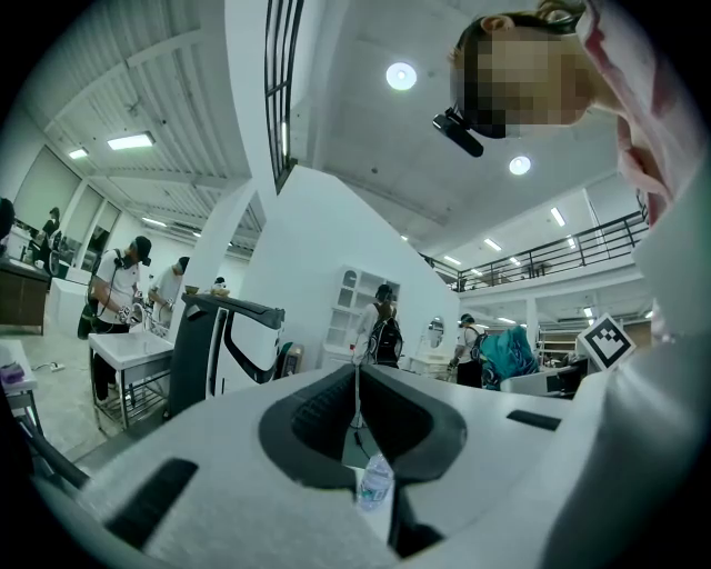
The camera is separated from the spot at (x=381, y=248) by 279.8 centimeters.
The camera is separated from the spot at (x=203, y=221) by 315.6 centimeters.
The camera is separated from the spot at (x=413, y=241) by 763.4 centimeters.
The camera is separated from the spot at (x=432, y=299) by 294.3 centimeters.
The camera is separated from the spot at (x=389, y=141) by 395.3 centimeters.
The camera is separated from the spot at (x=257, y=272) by 218.0 centimeters.
